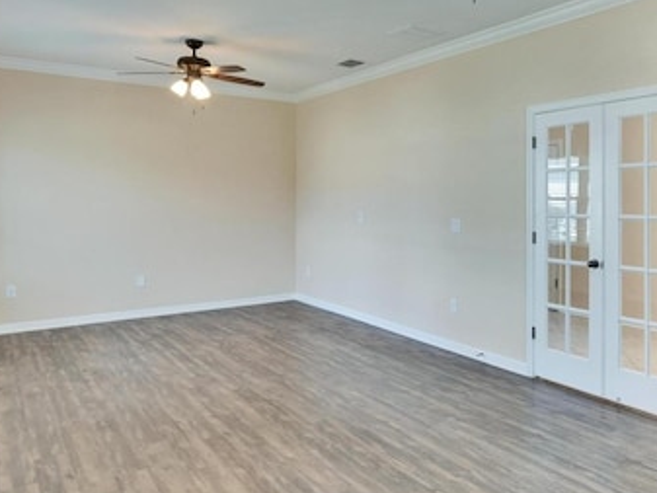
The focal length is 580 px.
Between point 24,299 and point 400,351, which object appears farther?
point 24,299

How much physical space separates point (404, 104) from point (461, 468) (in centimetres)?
377

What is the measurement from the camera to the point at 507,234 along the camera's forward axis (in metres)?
4.55

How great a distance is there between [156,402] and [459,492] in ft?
7.65

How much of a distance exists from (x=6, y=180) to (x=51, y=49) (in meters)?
1.44

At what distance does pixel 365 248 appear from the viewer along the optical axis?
6.55 metres

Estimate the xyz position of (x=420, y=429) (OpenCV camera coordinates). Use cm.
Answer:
(58, 111, 355)

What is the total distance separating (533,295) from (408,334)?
1749mm

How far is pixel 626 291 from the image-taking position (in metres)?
3.59

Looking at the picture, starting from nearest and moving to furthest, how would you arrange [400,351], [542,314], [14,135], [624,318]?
[624,318], [542,314], [400,351], [14,135]

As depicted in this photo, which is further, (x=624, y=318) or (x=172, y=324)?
(x=172, y=324)

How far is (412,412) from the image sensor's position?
3837 millimetres

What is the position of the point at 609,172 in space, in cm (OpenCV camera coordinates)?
(191, -50, 364)

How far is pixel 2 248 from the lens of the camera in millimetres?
6556

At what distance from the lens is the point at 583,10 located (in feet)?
12.3

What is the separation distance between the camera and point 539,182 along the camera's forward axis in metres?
4.24

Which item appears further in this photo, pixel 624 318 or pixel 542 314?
pixel 542 314

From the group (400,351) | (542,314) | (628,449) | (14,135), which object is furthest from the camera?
(14,135)

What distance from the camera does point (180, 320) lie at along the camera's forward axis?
274 inches

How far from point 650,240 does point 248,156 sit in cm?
533

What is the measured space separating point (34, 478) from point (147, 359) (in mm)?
2134

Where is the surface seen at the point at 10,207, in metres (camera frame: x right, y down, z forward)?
(-3.10, -0.42, 6.55)

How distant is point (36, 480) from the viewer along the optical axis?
3.28m
